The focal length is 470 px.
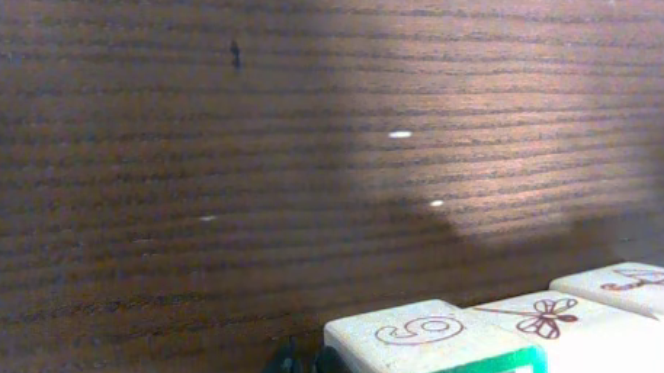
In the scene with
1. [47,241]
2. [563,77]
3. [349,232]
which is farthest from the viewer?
[563,77]

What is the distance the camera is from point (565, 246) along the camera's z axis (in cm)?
12.2

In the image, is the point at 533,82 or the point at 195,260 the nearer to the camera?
the point at 195,260

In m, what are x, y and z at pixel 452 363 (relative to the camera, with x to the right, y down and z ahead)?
(0.019, 0.029, 0.076)

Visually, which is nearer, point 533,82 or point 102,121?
point 102,121

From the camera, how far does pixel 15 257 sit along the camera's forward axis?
0.250ft

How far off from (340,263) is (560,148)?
0.064 meters

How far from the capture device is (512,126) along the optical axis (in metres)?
0.115

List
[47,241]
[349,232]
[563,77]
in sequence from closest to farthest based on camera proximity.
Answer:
[47,241], [349,232], [563,77]

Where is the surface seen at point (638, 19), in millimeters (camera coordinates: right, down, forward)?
(81, -44, 130)

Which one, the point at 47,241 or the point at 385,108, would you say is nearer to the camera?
the point at 47,241

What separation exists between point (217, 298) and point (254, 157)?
0.028m

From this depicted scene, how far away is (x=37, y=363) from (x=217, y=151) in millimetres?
49

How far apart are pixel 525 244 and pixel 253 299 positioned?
68mm

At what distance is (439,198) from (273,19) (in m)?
0.052

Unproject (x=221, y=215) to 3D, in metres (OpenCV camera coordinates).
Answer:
(-0.021, 0.006, 0.089)

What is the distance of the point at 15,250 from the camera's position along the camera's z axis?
7.6 centimetres

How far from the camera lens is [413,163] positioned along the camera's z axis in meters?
0.105

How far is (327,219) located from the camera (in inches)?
3.84

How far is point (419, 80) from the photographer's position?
0.105 metres

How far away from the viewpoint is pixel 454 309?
100 millimetres

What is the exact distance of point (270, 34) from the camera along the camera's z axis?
0.092 m

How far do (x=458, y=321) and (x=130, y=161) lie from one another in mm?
69
